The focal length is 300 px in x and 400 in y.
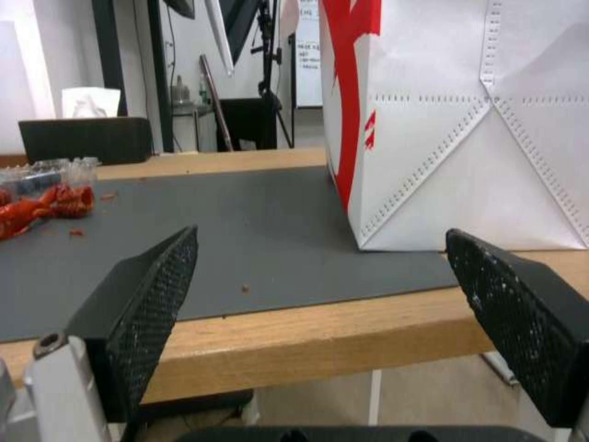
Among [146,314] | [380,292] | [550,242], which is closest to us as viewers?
[146,314]

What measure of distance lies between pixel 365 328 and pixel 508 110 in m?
0.174

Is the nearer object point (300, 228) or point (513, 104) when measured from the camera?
point (513, 104)

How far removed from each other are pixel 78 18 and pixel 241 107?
6.061 feet

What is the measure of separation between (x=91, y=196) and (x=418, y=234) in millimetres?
361

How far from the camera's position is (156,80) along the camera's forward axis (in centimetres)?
130.1

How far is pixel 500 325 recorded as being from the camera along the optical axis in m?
0.090

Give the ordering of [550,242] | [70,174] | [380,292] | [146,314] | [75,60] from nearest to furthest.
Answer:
[146,314] → [380,292] → [550,242] → [70,174] → [75,60]

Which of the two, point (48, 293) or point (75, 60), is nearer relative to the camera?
point (48, 293)

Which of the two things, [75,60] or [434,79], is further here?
[75,60]

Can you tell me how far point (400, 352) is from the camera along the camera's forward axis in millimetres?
174

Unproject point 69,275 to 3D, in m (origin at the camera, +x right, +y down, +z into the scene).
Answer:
(-0.166, 0.031, 0.221)

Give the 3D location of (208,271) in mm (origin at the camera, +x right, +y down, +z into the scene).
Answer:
(-64, 28, 225)

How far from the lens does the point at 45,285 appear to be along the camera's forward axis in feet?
0.687

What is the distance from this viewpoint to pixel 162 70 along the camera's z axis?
1.296 meters

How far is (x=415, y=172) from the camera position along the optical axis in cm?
23.4

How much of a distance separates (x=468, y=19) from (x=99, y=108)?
30.51 inches

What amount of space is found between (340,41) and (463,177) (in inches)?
5.57

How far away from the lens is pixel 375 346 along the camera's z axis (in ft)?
0.557

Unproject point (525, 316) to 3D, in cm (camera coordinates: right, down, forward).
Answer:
(6.3, 1.9, 8.1)

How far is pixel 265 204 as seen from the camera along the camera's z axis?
358 millimetres

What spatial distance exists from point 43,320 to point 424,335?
8.87 inches

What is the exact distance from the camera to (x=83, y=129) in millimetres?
628
